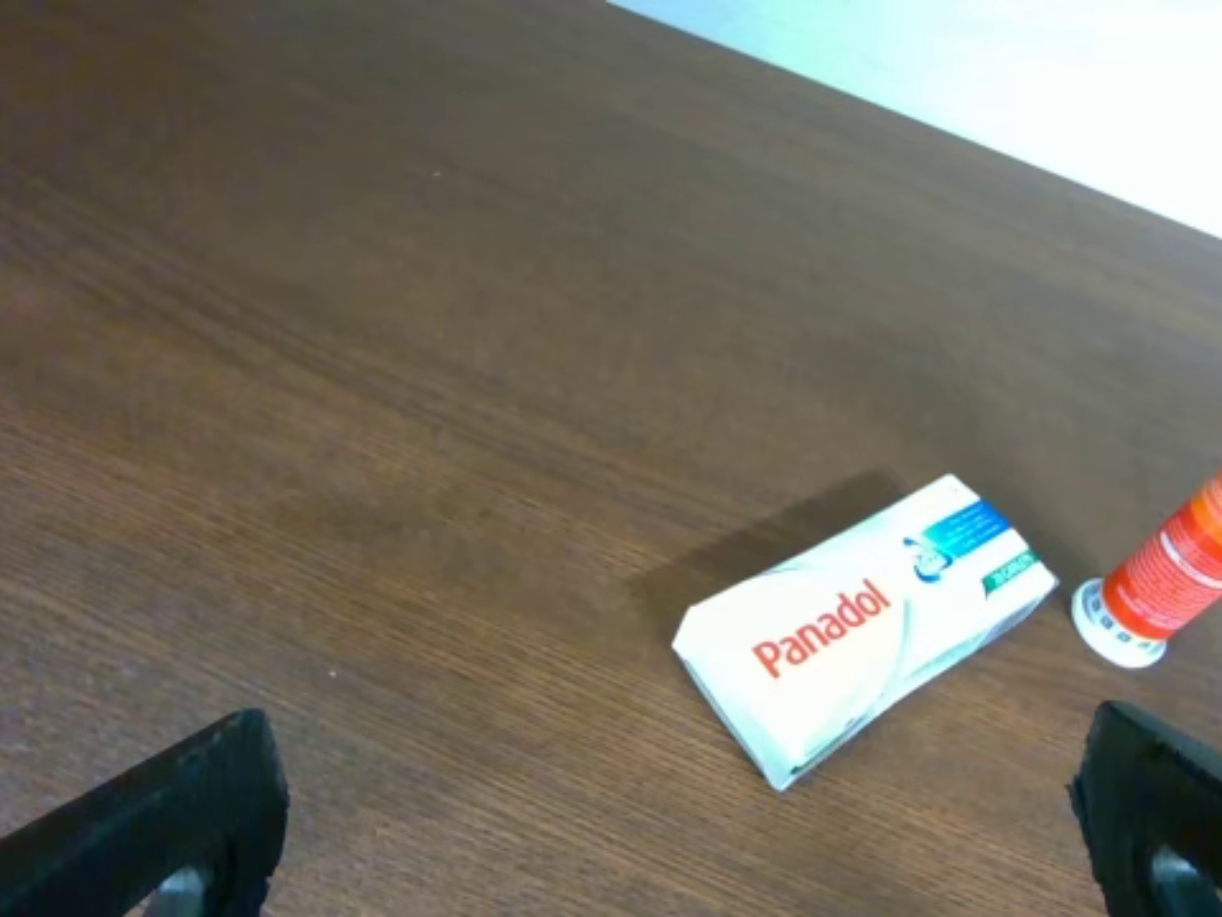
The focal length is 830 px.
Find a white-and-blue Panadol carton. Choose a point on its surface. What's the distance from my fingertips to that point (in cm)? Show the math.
Where the fingertips would meet: at (680, 752), depth ≈ 9.5 cm
White-and-blue Panadol carton: at (808, 648), depth ≈ 23.0 cm
Ahead = object depth - fingertip depth = 23.0 - 9.5 = 13.5 cm
Right of the fingertips ≈ 3.4 cm
Down from the fingertips ≈ 1.9 cm
Straight-line distance = √(ahead² + right² + down²) = √(13.5² + 3.4² + 1.9²) = 14.1 cm
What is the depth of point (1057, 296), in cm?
45.0
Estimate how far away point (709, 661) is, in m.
0.227
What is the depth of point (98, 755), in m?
0.197
